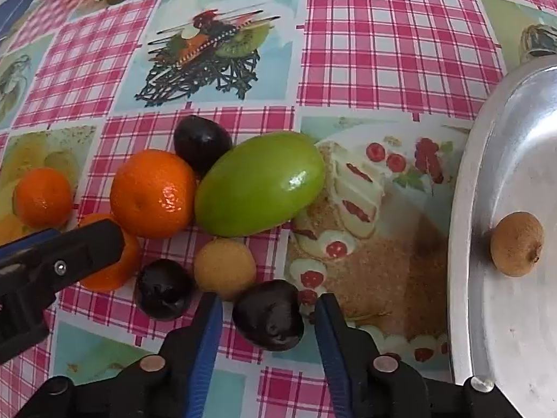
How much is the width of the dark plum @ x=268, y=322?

1.0 inches

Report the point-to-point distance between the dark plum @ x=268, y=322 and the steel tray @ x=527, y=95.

6.1 inches

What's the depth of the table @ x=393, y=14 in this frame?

6.6 inches

